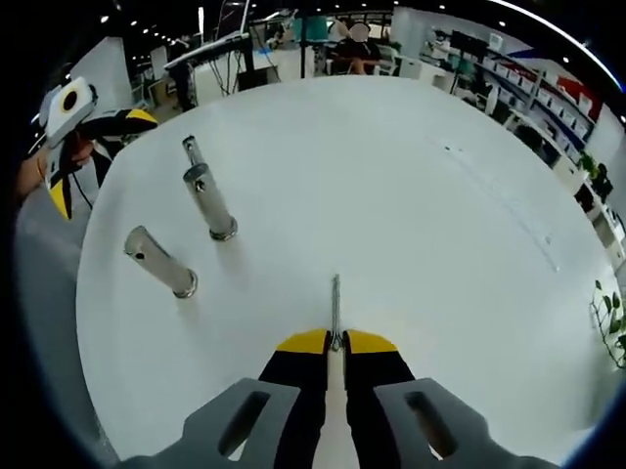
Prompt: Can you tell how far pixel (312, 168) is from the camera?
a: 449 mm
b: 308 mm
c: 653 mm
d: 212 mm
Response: d

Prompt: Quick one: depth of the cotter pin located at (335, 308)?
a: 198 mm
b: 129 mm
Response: b

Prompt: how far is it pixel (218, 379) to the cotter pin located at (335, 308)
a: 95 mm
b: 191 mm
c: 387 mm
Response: a

